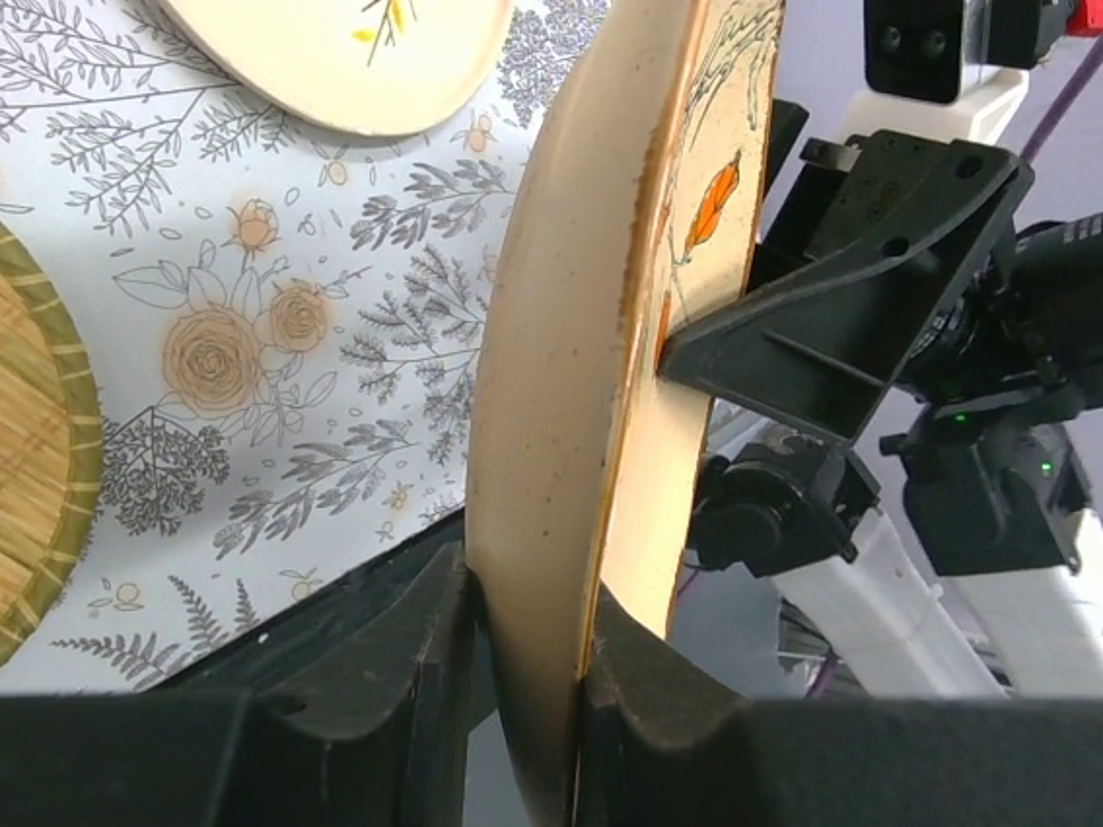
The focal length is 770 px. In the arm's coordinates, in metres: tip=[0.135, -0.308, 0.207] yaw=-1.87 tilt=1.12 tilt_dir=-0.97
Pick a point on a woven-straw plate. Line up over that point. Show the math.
Woven-straw plate: pixel (6, 417)
Where the gripper would land: (97, 493)
Offset right in the image ≈ -0.030 m
Offset up in the image ≈ 0.027 m
Image right, in the arm's axes = (cos(yaw), sin(yaw)) = (cos(-1.87), sin(-1.87)) = (-0.295, -0.956)
Image up, in the arm's axes = (-sin(yaw), cos(yaw)) = (0.956, -0.295)
Move = offset right * image right + offset up * image up = -0.030 * (-0.295, -0.956) + 0.027 * (0.956, -0.295) = (0.035, 0.021) m
Goal = tip + move = (0.135, -0.308) + (0.035, 0.021) = (0.170, -0.287) m
Length of the move = sqrt(0.035^2 + 0.021^2) = 0.041 m
Lined up to begin with (within 0.02 m)? 0.041 >= 0.02, so no
